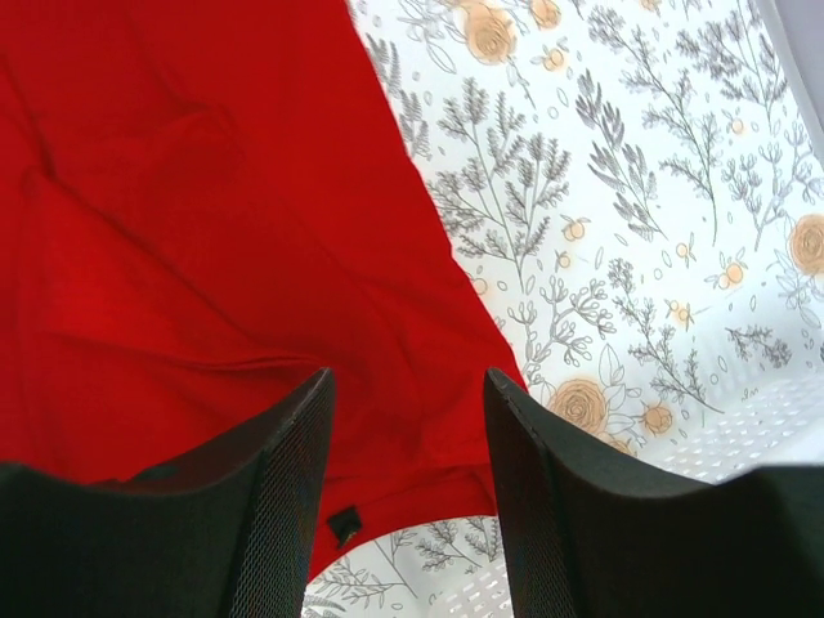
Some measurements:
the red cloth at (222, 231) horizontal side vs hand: Left
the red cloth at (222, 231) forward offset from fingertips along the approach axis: 106 millimetres
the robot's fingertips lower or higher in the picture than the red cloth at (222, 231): Lower
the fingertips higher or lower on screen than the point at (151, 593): Higher
